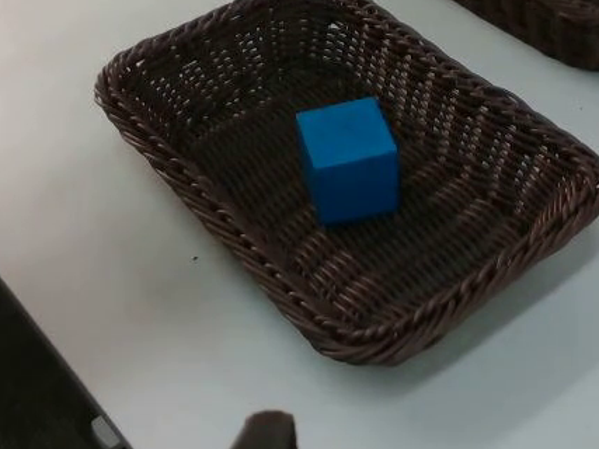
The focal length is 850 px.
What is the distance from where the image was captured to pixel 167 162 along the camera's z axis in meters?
0.488

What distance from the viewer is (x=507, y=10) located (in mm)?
622

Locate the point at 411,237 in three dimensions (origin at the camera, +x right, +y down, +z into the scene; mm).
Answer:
(66, 8, 500)

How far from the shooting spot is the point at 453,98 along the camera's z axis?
52.1 cm

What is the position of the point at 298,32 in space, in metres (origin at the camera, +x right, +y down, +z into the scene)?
(-0.001, -0.136, 0.609)

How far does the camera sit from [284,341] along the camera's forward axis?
0.470 meters

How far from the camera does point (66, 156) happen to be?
1.935 feet

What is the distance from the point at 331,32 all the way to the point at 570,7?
0.161 m

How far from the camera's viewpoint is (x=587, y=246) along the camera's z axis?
49.8 cm

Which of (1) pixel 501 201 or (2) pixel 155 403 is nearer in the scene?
(2) pixel 155 403

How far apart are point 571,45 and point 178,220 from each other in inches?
11.62

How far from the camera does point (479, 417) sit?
428 millimetres

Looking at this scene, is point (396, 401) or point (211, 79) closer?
point (396, 401)

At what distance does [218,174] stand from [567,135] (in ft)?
0.712

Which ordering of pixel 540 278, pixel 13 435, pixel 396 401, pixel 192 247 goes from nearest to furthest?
pixel 396 401
pixel 540 278
pixel 192 247
pixel 13 435

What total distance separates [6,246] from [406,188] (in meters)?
0.249

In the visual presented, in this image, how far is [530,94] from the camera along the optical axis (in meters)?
0.596
